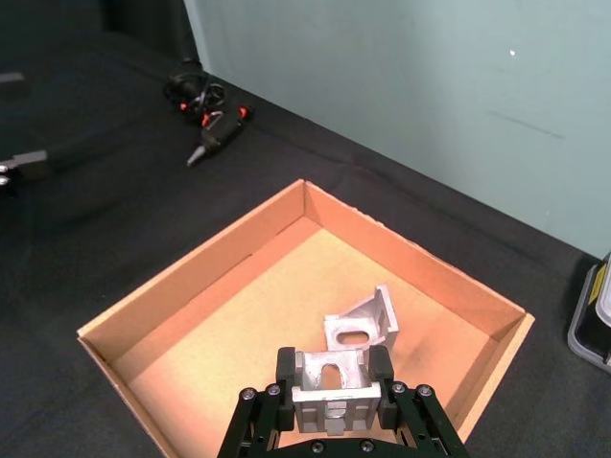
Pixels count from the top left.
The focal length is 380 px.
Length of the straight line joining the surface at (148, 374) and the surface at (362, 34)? 0.637 m
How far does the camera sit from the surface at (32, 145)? 0.427 m
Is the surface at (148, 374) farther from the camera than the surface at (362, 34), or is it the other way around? The surface at (362, 34)
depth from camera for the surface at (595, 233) 0.569 m
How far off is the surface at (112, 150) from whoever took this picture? 0.421 m
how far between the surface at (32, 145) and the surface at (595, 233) 0.772 m
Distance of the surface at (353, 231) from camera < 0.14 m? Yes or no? No
